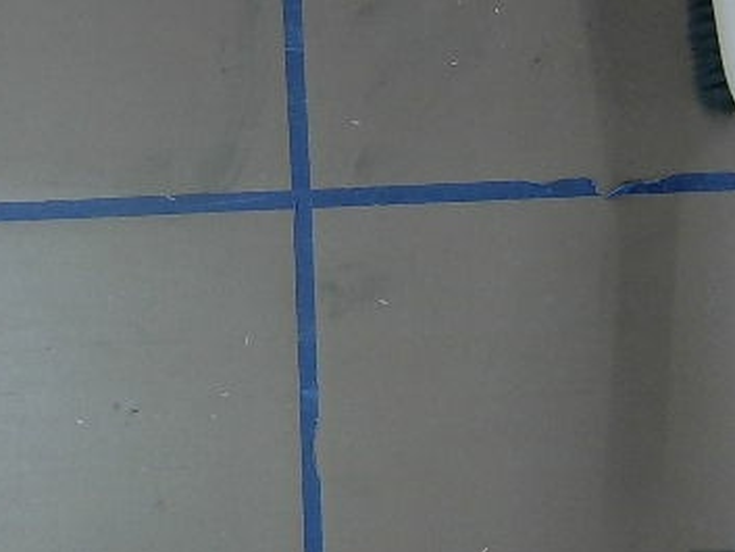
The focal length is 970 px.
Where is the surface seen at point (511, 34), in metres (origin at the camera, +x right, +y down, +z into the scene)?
(0.073, -0.124, 0.495)

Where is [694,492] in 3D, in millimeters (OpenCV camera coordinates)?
(177, 117, 542)

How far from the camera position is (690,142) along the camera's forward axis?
0.511 meters

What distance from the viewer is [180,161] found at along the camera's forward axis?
0.493 metres

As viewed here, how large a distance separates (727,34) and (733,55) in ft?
0.033

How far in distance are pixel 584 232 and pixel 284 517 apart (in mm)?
221

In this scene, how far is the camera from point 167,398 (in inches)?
20.19

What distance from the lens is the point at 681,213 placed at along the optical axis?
517 mm

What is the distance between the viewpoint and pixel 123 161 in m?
0.491

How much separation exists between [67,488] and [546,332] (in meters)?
0.270

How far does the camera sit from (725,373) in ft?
1.748

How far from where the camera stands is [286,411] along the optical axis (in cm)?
51.9

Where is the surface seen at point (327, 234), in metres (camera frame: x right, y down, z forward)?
(-0.021, -0.022, 0.505)

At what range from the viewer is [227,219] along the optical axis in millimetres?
500

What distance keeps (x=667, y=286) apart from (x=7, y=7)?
1.219 ft

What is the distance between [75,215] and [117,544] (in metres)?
0.180

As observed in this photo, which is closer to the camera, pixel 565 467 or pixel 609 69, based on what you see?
pixel 609 69

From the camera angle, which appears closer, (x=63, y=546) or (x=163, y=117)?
(x=163, y=117)

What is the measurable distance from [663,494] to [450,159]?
0.713ft

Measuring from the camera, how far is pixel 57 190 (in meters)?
0.491
